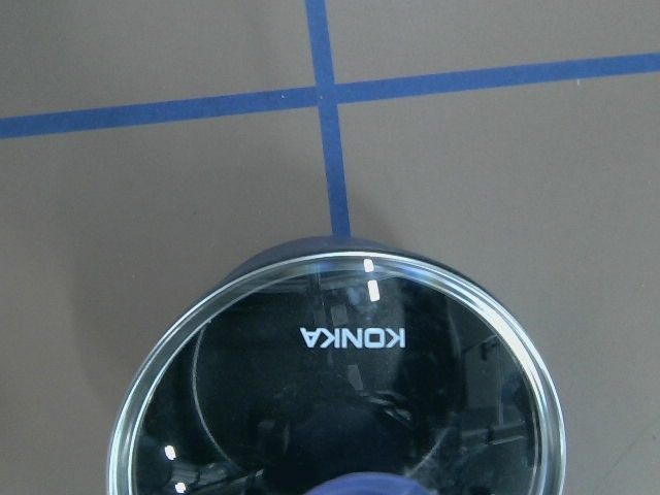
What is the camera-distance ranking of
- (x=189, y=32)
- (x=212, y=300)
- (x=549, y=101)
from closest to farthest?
(x=212, y=300) → (x=189, y=32) → (x=549, y=101)

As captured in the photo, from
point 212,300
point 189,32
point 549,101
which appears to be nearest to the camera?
point 212,300

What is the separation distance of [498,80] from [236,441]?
22.5 centimetres

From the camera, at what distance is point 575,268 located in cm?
27.4

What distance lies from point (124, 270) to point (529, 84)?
237 mm

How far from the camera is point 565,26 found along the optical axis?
25.2 centimetres

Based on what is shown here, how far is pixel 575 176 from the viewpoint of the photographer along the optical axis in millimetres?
265

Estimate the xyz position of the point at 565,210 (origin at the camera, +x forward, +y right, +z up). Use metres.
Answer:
(0.268, 0.132, 0.022)

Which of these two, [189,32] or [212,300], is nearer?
[212,300]

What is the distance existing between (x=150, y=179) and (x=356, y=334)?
5.17 inches

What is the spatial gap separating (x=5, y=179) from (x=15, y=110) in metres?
0.035

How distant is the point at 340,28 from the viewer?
243mm

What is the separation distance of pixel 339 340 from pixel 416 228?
0.264 ft

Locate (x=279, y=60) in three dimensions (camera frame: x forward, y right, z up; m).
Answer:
(0.243, -0.025, 0.096)

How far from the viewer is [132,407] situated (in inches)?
7.65

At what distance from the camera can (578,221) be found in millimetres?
269

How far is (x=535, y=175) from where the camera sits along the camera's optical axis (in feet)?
0.863

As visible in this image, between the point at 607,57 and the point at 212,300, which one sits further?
the point at 607,57

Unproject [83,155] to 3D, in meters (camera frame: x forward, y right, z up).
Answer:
(0.242, -0.125, 0.048)

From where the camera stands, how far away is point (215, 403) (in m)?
0.220

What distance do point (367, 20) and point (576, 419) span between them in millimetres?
259

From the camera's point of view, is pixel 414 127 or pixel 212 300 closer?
pixel 212 300

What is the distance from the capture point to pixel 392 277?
0.213m
